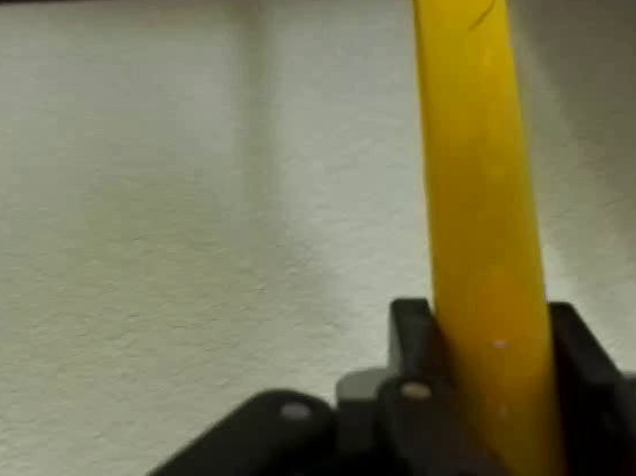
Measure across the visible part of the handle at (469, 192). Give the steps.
Actual size ≈ 2.0 cm
Edges: (427, 197), (531, 185)
Apparent size = √((531 − 427)² + (197 − 185)²) = 105 px
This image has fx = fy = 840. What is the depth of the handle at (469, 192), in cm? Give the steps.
Distance from the camera = focal length × actual size / apparent size = 840 × 2.0 / 105 = 16.0 cm
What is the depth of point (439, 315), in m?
0.157
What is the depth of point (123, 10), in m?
0.792
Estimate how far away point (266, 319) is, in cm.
59.2
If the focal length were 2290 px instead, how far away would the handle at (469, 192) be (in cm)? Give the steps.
Distance from the camera = focal length × actual size / apparent size = 2290 × 2.0 / 105 = 43.6 cm
